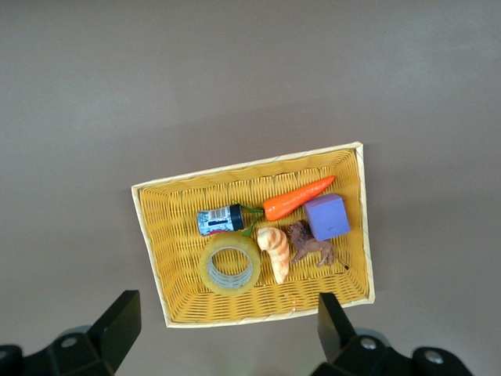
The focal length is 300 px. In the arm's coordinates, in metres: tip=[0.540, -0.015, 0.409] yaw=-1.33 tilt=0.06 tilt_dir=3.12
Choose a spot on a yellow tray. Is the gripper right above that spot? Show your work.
Yellow tray: pixel (167, 203)
Going straight down, the gripper lands at: (247, 182)
Offset right in the picture ≈ -0.151 m
Offset up in the picture ≈ -0.037 m
Picture right, in the arm's axes = (cos(yaw), sin(yaw)) = (cos(-1.33), sin(-1.33)) = (0.238, -0.971)
Picture up, in the arm's axes = (-sin(yaw), cos(yaw)) = (0.971, 0.238)
Move = offset right · picture right + offset up · picture up = -0.151 · (0.238, -0.971) + (-0.037) · (0.971, 0.238) = (-0.072, 0.138) m
Target = tip + move = (0.540, -0.015) + (-0.072, 0.138) = (0.468, 0.123) m
Length of the move = √((-0.072)² + 0.138²) = 0.156 m
Lined up (within 0.02 m)? 0.156 ≥ 0.02, so no
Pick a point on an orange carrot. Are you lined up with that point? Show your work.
Orange carrot: pixel (277, 207)
Going straight down, the gripper lands at: (247, 182)
Offset right in the picture ≈ 0.052 m
Offset up in the picture ≈ -0.039 m
Picture right, in the arm's axes = (cos(yaw), sin(yaw)) = (cos(-1.33), sin(-1.33)) = (0.238, -0.971)
Picture up, in the arm's axes = (-sin(yaw), cos(yaw)) = (0.971, 0.238)
Move = offset right · picture right + offset up · picture up = 0.052 · (0.238, -0.971) + (-0.039) · (0.971, 0.238) = (-0.025, -0.060) m
Target = tip + move = (0.540, -0.015) + (-0.025, -0.060) = (0.515, -0.075) m
Length of the move = √((-0.025)² + (-0.060)²) = 0.065 m
Lined up (within 0.02 m)? 0.065 ≥ 0.02, so no
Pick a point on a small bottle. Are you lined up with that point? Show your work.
Small bottle: pixel (221, 219)
Going straight down, the gripper lands at: (247, 182)
Offset right in the picture ≈ -0.045 m
Offset up in the picture ≈ -0.058 m
Picture right, in the arm's axes = (cos(yaw), sin(yaw)) = (cos(-1.33), sin(-1.33)) = (0.238, -0.971)
Picture up, in the arm's axes = (-sin(yaw), cos(yaw)) = (0.971, 0.238)
Move = offset right · picture right + offset up · picture up = -0.045 · (0.238, -0.971) + (-0.058) · (0.971, 0.238) = (-0.067, 0.030) m
Target = tip + move = (0.540, -0.015) + (-0.067, 0.030) = (0.473, 0.015) m
Length of the move = √((-0.067)² + 0.030²) = 0.073 m
Lined up (within 0.02 m)? 0.073 ≥ 0.02, so no
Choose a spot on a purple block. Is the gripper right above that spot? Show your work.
Purple block: pixel (326, 211)
Going straight down, the gripper lands at: (247, 182)
Offset right in the picture ≈ 0.135 m
Offset up in the picture ≈ -0.043 m
Picture right, in the arm's axes = (cos(yaw), sin(yaw)) = (cos(-1.33), sin(-1.33)) = (0.238, -0.971)
Picture up, in the arm's axes = (-sin(yaw), cos(yaw)) = (0.971, 0.238)
Move = offset right · picture right + offset up · picture up = 0.135 · (0.238, -0.971) + (-0.043) · (0.971, 0.238) = (-0.010, -0.141) m
Target = tip + move = (0.540, -0.015) + (-0.010, -0.141) = (0.530, -0.156) m
Length of the move = √((-0.010)² + (-0.141)²) = 0.141 m
Lined up (within 0.02 m)? 0.141 ≥ 0.02, so no
